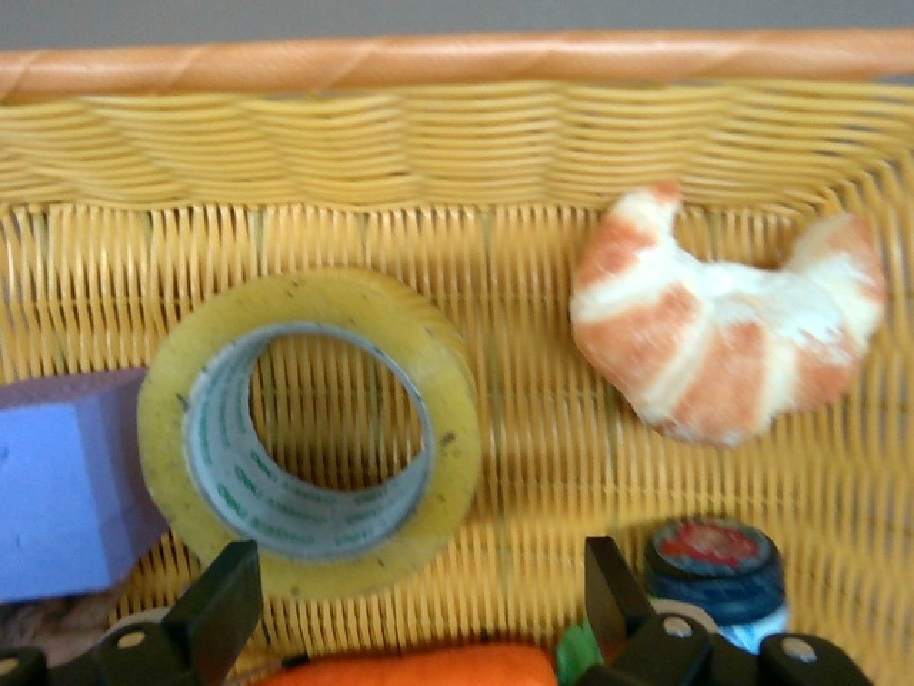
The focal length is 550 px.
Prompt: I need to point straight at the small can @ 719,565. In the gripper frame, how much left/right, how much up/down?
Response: The in-plane displacement from the gripper axis to the small can @ 719,565 amounts to 104 millimetres to the right and 23 millimetres down.

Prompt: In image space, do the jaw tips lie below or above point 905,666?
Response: In the image, the jaw tips are above point 905,666.

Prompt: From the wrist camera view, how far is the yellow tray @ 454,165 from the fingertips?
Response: Close to 121 millimetres.

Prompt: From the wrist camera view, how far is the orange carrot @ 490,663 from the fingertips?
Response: Close to 92 millimetres.

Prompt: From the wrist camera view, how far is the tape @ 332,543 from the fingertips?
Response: Close to 47 millimetres.

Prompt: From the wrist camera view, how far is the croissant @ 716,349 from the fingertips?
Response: Close to 107 millimetres.

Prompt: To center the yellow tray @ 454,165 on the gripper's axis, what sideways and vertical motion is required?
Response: The alignment correction needed for the yellow tray @ 454,165 in the gripper's own frame is 9 millimetres to the right and 116 millimetres up.

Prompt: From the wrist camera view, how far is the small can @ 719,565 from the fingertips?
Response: Close to 111 millimetres.

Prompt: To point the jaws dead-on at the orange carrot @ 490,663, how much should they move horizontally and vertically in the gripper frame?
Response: Move 24 millimetres to the right and 74 millimetres down.

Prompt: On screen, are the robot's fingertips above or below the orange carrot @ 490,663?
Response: The robot's fingertips appear above the orange carrot @ 490,663 in the 2D image.

